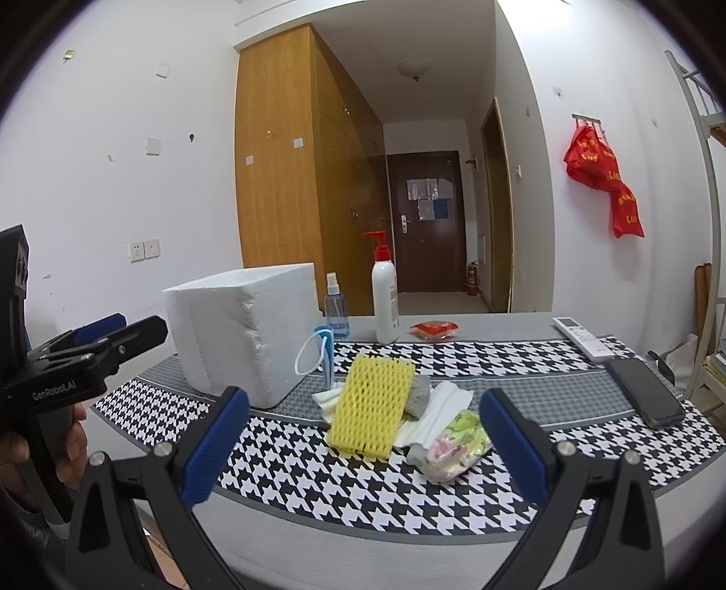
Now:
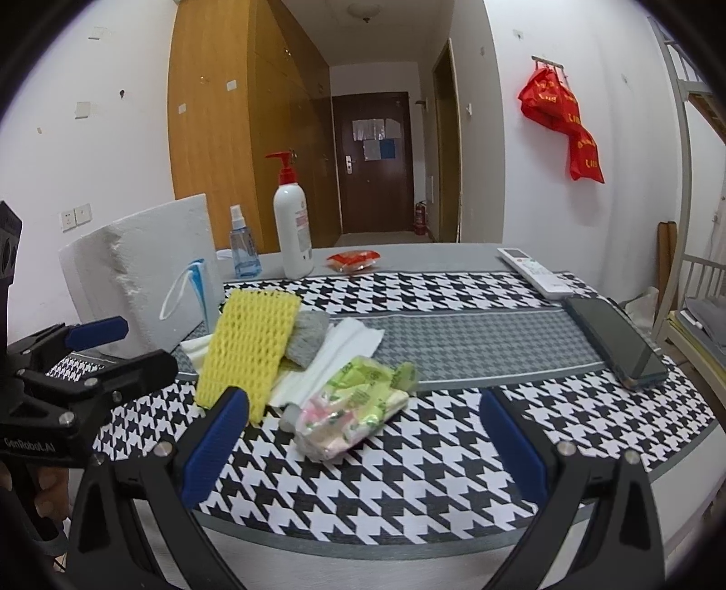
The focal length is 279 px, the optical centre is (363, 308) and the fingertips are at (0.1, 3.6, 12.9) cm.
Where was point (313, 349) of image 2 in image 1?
[424, 404]
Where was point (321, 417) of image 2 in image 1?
[445, 451]
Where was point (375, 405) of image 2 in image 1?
[478, 442]
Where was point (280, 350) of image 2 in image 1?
[402, 404]
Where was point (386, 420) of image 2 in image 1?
[483, 454]
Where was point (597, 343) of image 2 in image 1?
[630, 395]
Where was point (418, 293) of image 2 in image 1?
[492, 360]
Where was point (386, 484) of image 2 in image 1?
[487, 495]
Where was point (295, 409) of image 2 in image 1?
[419, 447]
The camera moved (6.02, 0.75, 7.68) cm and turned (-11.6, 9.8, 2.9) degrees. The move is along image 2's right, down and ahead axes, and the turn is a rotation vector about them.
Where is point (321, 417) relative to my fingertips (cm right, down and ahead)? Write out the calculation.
In image 1: (445, 451)
Lens distortion: too large to triangulate
Depth ≈ 15.2 cm
Right of the camera ≈ -2.4 cm
Down from the camera ≈ 6.3 cm
Offset = (right, down, depth) − fingertips = (-2.4, 6.3, 15.2) − (0.1, 3.6, 12.9) = (-2.5, 2.7, 2.3) cm
Is that point where the fingertips would close? no
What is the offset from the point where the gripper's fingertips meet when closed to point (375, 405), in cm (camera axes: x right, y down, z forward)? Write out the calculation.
In image 1: (478, 442)
Lens distortion: too large to triangulate
Depth ≈ 16.6 cm
Right of the camera ≈ 0.7 cm
Down from the camera ≈ 6.0 cm
Offset = (right, down, depth) − fingertips = (0.7, 6.0, 16.6) − (0.1, 3.6, 12.9) = (0.6, 2.4, 3.7) cm
Is that point where the fingertips would close? no
